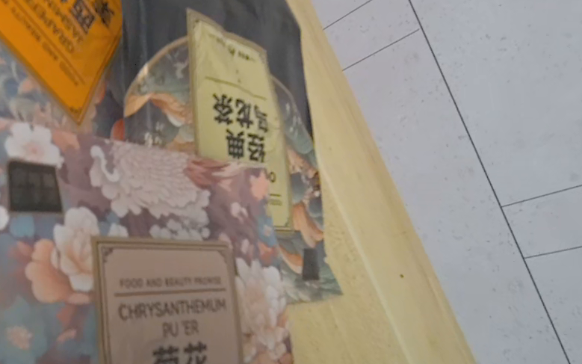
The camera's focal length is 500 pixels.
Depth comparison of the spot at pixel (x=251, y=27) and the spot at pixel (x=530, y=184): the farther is the spot at pixel (x=530, y=184).
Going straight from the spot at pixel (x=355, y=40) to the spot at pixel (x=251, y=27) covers 325 mm.
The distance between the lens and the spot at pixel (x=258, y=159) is 140 mm.
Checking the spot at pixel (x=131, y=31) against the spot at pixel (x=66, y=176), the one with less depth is the spot at pixel (x=66, y=176).
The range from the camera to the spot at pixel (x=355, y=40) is 460 mm.
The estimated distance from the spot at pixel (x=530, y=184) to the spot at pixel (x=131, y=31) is 376 mm.
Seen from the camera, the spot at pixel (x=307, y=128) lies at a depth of 166 mm.
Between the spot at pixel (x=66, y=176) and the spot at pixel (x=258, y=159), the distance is 70 mm.
